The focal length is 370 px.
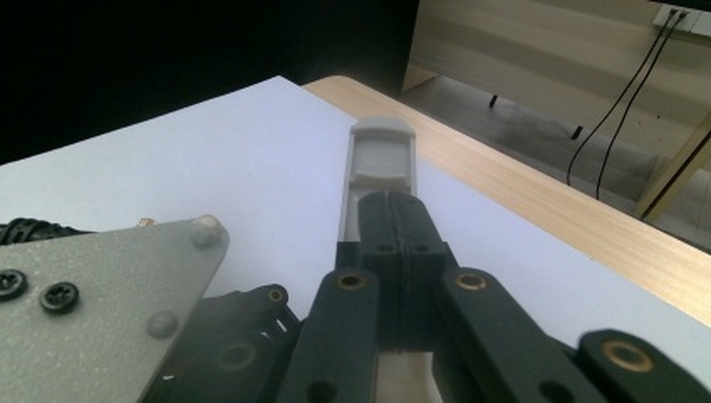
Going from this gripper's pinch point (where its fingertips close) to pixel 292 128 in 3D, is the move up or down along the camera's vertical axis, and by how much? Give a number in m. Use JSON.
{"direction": "up", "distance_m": 0.085}

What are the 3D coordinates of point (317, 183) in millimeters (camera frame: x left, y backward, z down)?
(31, -314, -16)

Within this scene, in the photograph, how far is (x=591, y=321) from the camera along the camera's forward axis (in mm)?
225

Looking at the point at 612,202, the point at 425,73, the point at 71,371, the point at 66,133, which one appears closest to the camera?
the point at 71,371

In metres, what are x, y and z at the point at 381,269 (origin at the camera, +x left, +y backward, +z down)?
(-0.006, -0.085, 0.016)

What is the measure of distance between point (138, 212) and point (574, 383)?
1.007 feet

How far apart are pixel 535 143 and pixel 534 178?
1.430 metres

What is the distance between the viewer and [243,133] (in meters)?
0.367

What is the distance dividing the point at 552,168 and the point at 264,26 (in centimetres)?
126.0

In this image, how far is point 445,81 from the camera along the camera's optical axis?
2045mm

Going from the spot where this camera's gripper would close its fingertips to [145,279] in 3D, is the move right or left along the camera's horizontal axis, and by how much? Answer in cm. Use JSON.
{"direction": "left", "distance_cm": 4.4}

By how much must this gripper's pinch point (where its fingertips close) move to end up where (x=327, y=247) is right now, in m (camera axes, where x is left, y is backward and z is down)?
(0.028, -0.150, 0.024)

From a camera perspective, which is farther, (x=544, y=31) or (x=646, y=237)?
(x=544, y=31)

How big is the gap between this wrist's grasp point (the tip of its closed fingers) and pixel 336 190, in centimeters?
19.8

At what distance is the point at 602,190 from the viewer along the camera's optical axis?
139.6 cm

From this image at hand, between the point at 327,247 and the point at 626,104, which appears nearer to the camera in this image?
the point at 327,247

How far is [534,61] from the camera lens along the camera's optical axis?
4.054 feet

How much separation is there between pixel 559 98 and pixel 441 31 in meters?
0.503

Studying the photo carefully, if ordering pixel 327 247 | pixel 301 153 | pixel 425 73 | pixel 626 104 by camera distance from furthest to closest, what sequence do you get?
pixel 425 73
pixel 626 104
pixel 301 153
pixel 327 247

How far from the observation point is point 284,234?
0.270 metres

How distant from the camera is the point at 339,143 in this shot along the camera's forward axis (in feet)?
1.180

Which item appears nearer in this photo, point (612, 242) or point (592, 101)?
point (612, 242)

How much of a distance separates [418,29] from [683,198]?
1.220m

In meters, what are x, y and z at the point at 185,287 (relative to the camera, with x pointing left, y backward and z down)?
(0.029, -0.063, 0.015)

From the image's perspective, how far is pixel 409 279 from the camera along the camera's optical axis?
84 millimetres

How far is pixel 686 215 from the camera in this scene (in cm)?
132.3

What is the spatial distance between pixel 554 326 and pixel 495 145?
4.940 feet
